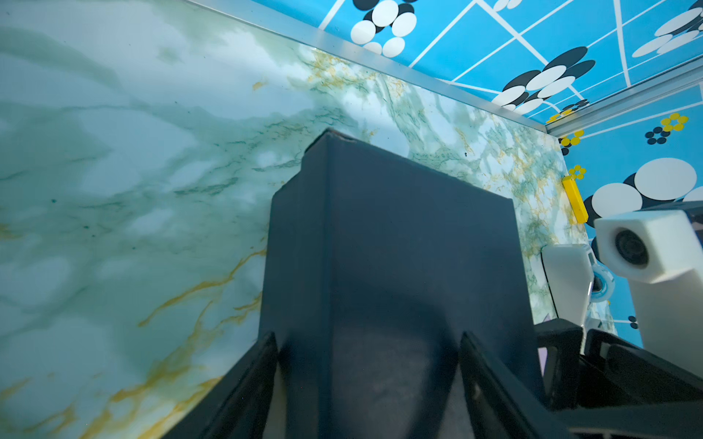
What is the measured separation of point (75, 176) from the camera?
0.097 meters

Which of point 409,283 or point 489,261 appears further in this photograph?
point 489,261

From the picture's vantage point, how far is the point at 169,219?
0.113m

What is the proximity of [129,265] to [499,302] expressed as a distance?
0.562 feet

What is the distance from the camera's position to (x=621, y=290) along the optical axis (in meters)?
0.541

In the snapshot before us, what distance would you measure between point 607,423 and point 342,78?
0.236m

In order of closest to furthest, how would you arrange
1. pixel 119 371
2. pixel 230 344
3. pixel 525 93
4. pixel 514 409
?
pixel 514 409 → pixel 119 371 → pixel 230 344 → pixel 525 93

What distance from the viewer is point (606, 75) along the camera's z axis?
442 millimetres

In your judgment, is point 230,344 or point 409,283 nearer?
point 409,283

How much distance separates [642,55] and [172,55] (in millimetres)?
642

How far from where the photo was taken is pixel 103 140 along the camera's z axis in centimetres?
10.4

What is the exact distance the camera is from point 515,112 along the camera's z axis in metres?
0.502

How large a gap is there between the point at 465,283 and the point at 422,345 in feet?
0.128

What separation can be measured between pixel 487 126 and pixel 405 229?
1.063ft

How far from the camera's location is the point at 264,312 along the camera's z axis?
11.6cm

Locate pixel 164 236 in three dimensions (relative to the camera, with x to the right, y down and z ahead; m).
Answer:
(-0.089, 0.013, 0.110)

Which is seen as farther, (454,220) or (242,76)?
(242,76)

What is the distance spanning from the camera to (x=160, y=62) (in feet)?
0.405

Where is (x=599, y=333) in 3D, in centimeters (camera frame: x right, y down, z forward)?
(15.8, 8.1, 16.5)

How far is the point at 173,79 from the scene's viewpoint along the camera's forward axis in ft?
0.411

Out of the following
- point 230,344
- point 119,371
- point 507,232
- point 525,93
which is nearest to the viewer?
point 119,371

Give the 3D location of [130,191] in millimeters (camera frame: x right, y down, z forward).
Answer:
(-101, -6, 106)

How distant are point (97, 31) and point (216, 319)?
0.134m
